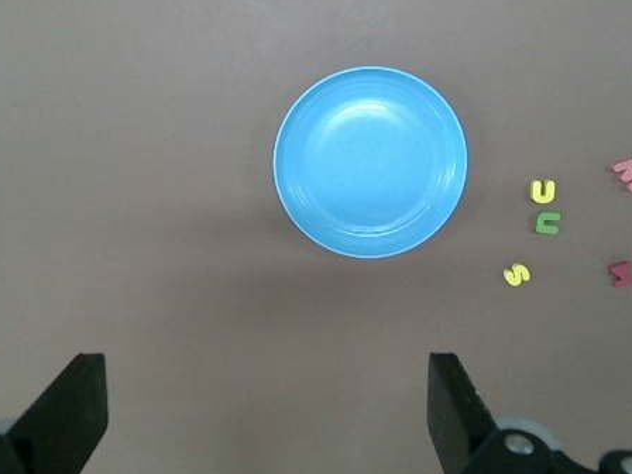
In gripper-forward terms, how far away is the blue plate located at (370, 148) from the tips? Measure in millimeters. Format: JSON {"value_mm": 416}
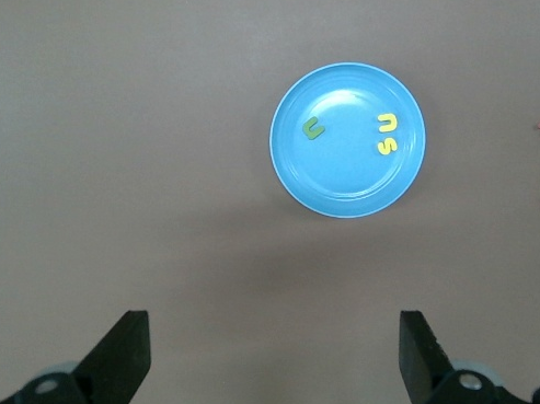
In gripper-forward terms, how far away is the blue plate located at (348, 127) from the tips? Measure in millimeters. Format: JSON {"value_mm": 398}
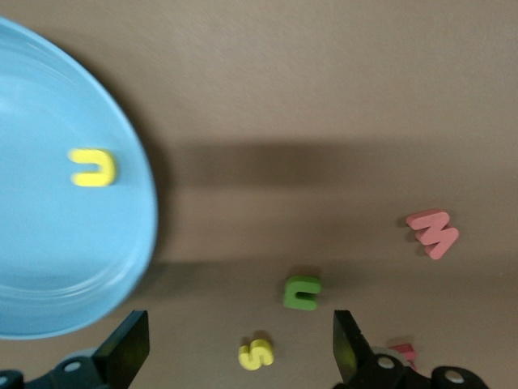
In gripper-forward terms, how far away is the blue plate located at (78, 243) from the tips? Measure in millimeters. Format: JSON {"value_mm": 48}
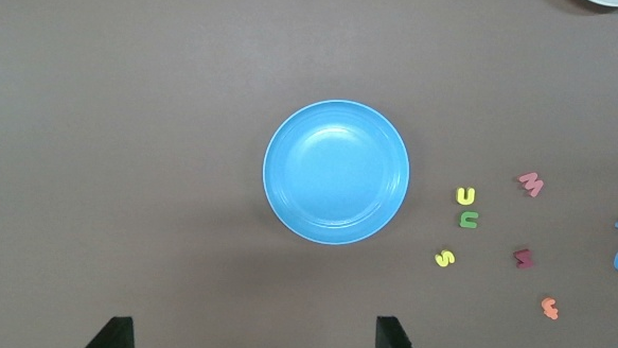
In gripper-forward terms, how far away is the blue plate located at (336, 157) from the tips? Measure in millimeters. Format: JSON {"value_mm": 414}
